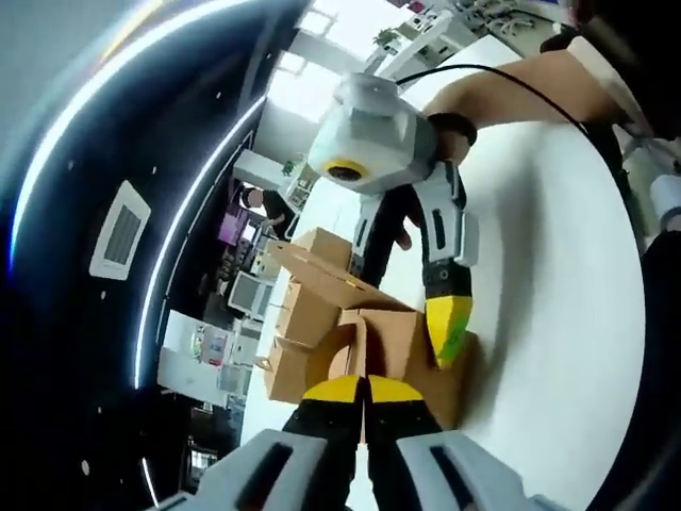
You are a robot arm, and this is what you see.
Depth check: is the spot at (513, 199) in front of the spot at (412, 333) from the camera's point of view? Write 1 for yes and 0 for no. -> 0
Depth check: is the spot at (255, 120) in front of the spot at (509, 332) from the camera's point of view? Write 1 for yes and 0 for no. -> 0
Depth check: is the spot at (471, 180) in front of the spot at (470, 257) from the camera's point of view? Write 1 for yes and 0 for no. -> 0
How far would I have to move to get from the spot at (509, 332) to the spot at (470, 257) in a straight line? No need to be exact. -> 105 millimeters or so.
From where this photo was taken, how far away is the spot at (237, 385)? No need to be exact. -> It's roughly 2569 millimeters from the lens.
